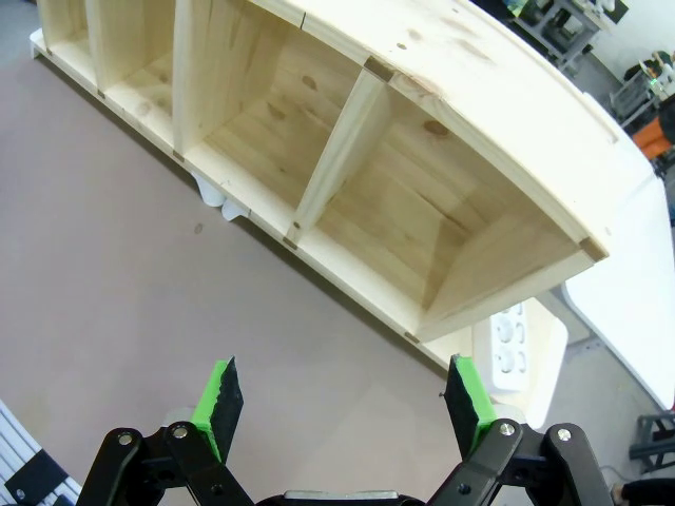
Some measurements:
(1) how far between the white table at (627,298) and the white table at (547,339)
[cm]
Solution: 49
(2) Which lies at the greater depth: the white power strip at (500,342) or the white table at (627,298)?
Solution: white table
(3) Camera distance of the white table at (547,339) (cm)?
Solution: 55
